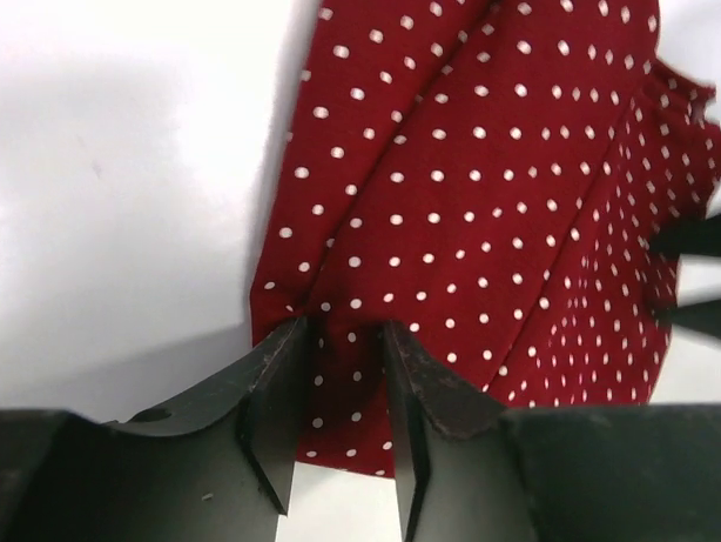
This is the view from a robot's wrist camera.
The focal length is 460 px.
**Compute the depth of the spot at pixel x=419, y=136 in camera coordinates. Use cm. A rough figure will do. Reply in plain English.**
From the look of it, the spot at pixel x=419, y=136 is 15 centimeters from the camera.

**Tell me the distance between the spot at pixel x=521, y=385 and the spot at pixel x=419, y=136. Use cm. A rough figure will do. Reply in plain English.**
The Euclidean distance from the spot at pixel x=521, y=385 to the spot at pixel x=419, y=136 measures 11 centimeters.

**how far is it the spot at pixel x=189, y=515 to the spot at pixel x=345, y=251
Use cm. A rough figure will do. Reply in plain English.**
Straight-line distance, the spot at pixel x=189, y=515 to the spot at pixel x=345, y=251: 10 centimeters.

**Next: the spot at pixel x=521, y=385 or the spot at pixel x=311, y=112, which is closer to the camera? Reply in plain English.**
Out of the spot at pixel x=521, y=385 and the spot at pixel x=311, y=112, closest to the camera is the spot at pixel x=311, y=112.

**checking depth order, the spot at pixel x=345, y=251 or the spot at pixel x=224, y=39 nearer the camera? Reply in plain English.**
In the comparison between the spot at pixel x=345, y=251 and the spot at pixel x=224, y=39, the closer to the camera is the spot at pixel x=224, y=39.

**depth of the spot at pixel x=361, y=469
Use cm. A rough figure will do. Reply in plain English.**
The distance between the lens and the spot at pixel x=361, y=469 is 17 centimeters.

